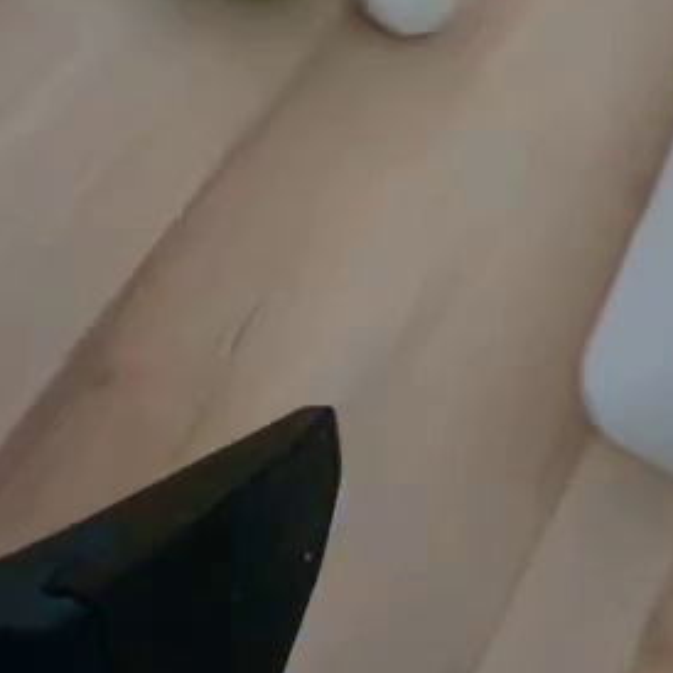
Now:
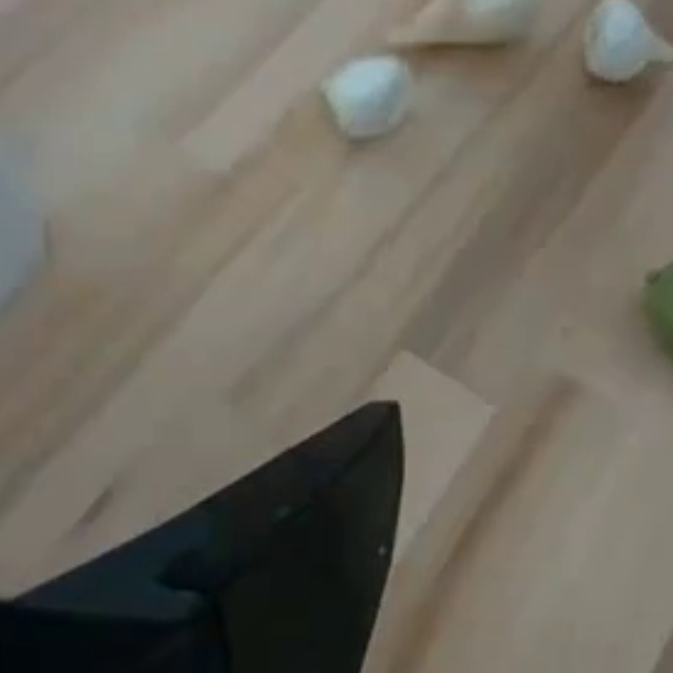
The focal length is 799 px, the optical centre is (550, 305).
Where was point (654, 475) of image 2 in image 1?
[106, 108]
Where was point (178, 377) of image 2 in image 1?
out of view
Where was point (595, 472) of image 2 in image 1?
[9, 95]
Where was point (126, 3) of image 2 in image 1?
out of view
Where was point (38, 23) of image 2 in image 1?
out of view
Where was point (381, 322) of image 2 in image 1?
out of view
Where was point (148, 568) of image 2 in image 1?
on the gripper
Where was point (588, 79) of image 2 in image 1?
out of view
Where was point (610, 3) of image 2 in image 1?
out of view
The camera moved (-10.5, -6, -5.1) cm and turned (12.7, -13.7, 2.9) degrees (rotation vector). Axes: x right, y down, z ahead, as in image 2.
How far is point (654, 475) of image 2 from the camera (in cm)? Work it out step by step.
Match in image 1: (106, 108)
Lens distortion: small
Without the rotation = (106, 108) rotated by (-12.7, 13.7, -2.9) degrees = (335, 315)
Disparity in x = 335 − 654 = -319 px
Pixels from centre = 335 − 550 = -215 px
Depth = (focal length × move right − pixels from centre × move ahead) ÷ disparity = (799 × (-10.5) − (-215) × (-5.1)) ÷ (-319) = (-8389.5 − 1096.5) ÷ (-319) = -9486 ÷ (-319) = 29.7 cm
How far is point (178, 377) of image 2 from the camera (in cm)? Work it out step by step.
Match in image 1: out of view, so can't triangulate
Depth ≈ 27.5 cm
